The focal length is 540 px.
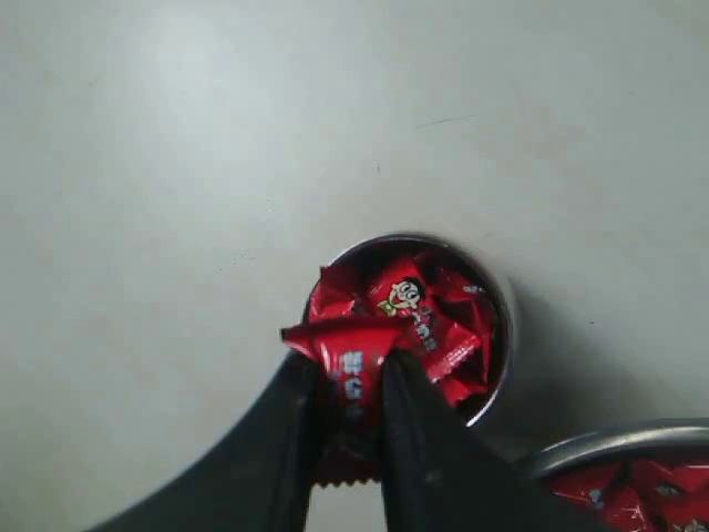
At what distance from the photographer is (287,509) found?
0.064 metres

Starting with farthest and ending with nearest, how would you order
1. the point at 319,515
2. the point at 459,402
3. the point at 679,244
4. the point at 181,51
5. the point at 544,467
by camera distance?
the point at 181,51
the point at 319,515
the point at 679,244
the point at 544,467
the point at 459,402

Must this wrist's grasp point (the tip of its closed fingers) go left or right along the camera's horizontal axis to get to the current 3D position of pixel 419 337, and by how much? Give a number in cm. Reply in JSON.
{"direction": "right", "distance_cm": 2.2}

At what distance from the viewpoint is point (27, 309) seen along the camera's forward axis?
0.981ft

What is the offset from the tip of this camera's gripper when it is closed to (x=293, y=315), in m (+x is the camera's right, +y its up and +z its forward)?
(-0.028, -0.003, 0.139)

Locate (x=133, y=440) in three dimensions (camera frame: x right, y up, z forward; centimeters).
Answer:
(-11.0, -9.9, 27.6)

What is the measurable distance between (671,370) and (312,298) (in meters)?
0.149

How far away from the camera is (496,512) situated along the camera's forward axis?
0.062 meters

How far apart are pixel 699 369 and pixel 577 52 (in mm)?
138

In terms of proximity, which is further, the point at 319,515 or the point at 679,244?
the point at 319,515

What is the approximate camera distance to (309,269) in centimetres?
25.9

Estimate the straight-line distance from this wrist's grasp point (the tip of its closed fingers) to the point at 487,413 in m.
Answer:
0.061

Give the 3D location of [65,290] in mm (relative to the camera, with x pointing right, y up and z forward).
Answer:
(-153, -26, 294)

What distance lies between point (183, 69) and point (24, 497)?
0.788 ft

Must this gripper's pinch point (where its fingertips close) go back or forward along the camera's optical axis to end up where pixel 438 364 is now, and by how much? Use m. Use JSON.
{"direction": "forward", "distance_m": 0.052}

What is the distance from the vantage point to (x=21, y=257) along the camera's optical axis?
30.3 cm

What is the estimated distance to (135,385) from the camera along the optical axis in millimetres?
278

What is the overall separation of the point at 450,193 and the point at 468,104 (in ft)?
0.133

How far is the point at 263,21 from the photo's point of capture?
10.84 inches

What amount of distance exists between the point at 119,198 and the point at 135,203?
10mm

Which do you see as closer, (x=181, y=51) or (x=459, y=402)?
(x=459, y=402)

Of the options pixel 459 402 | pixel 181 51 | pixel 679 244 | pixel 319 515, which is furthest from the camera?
pixel 181 51

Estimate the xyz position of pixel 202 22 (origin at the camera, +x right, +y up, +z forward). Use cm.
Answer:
(-7.8, 11.4, 28.4)

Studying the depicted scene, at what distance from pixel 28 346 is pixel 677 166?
32.6 cm

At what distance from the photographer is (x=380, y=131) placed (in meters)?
0.255

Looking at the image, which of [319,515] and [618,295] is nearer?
[618,295]

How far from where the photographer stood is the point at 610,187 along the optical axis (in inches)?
8.98
